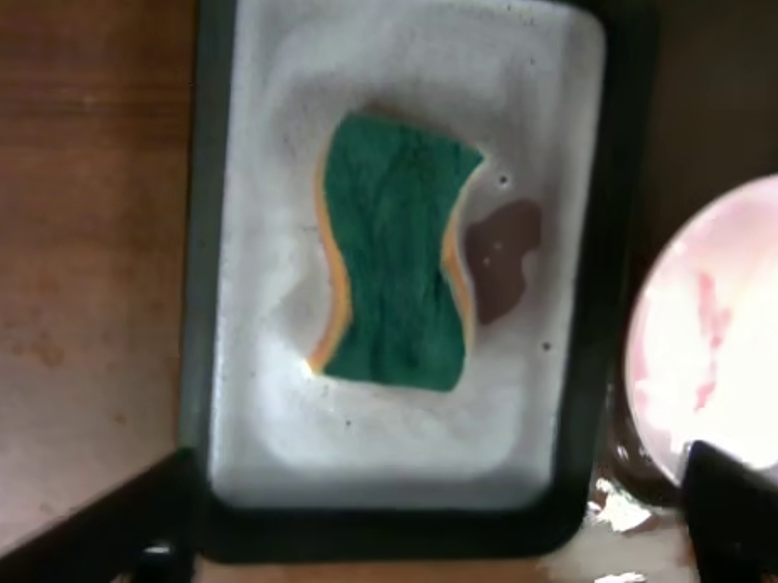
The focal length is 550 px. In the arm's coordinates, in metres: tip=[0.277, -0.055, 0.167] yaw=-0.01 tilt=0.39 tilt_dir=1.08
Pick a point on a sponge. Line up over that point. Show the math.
Sponge: at (396, 172)
Where the gripper would land: (384, 319)
Error right in the image ≈ 0.005 m
Error up in the image ≈ 0.064 m
Image right, in the arm's axes = (cos(yaw), sin(yaw)) = (cos(-0.01), sin(-0.01)) = (1.000, -0.010)
Image up, in the arm's axes = (-sin(yaw), cos(yaw)) = (0.010, 1.000)
Move = error right × image right + error up × image up = 0.005 × (1.000, -0.010) + 0.064 × (0.010, 1.000) = (0.006, 0.064) m
Goal = tip + move = (0.277, -0.055) + (0.006, 0.064) = (0.283, 0.009) m
Length of the move = √(0.006² + 0.064²) = 0.064 m
Lined up before the move (within 0.02 m)? 0.064 ≥ 0.02, so no
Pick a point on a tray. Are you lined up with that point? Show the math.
Tray: at (241, 533)
Where the gripper would land: (384, 319)
Error right in the image ≈ -0.066 m
Error up in the image ≈ -0.106 m
Image right, in the arm's axes = (cos(yaw), sin(yaw)) = (cos(-0.01), sin(-0.01)) = (1.000, -0.010)
Image up, in the arm's axes = (-sin(yaw), cos(yaw)) = (0.010, 1.000)
Move = error right × image right + error up × image up = -0.066 × (1.000, -0.010) + (-0.106) × (0.010, 1.000) = (-0.067, -0.105) m
Goal = tip + move = (0.277, -0.055) + (-0.067, -0.105) = (0.210, -0.160) m
Length of the move = √((-0.067)² + (-0.105)²) = 0.125 m
Lined up (within 0.02 m)? 0.125 ≥ 0.02, so no
